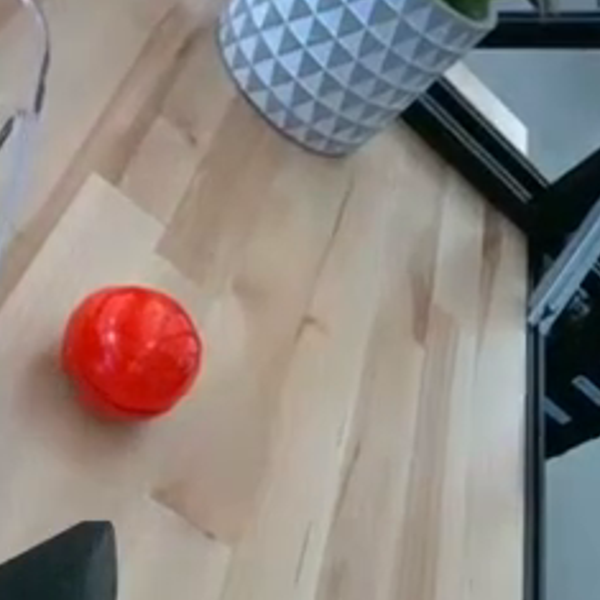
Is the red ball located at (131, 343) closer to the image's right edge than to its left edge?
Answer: no
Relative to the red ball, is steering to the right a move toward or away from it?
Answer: away from
